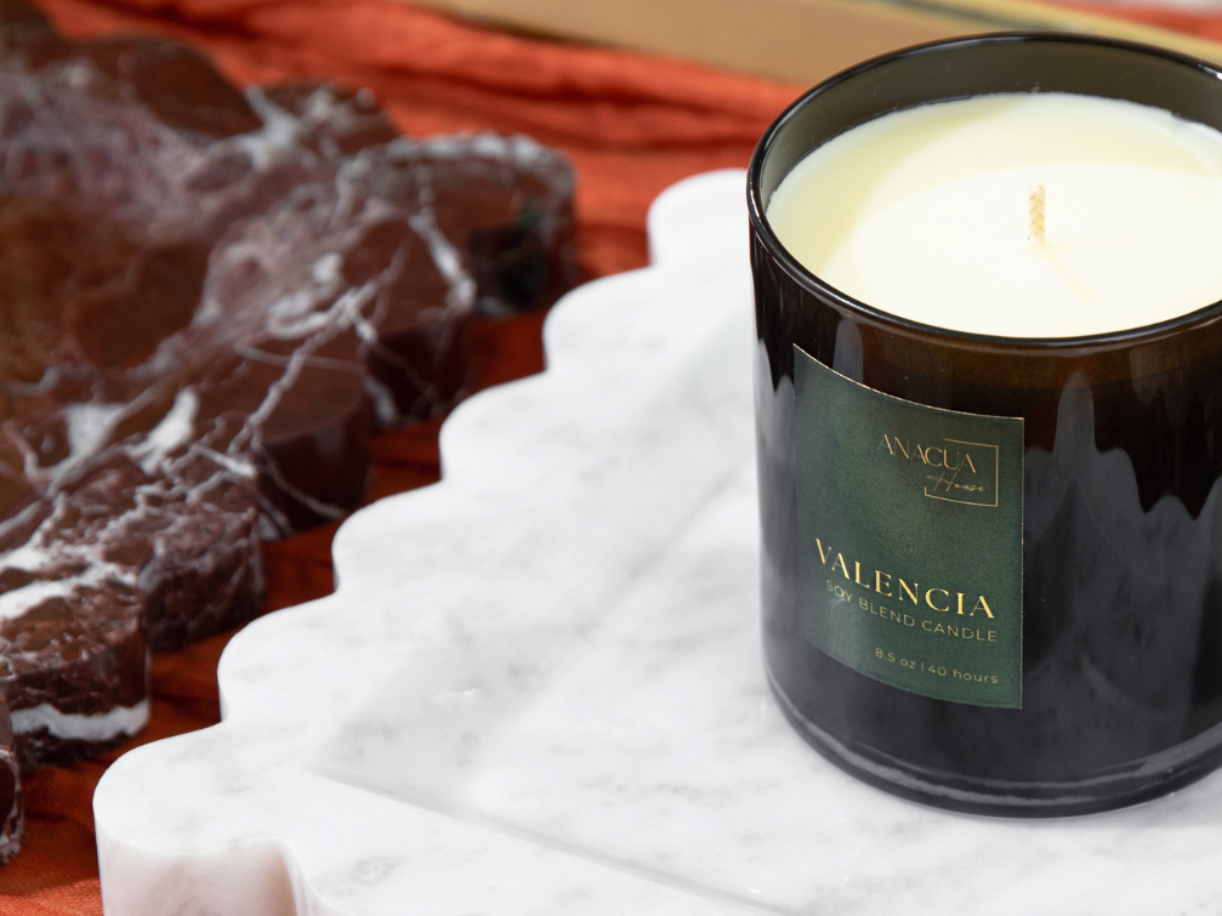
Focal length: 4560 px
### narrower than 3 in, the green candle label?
Yes.

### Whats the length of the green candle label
2.4 in.

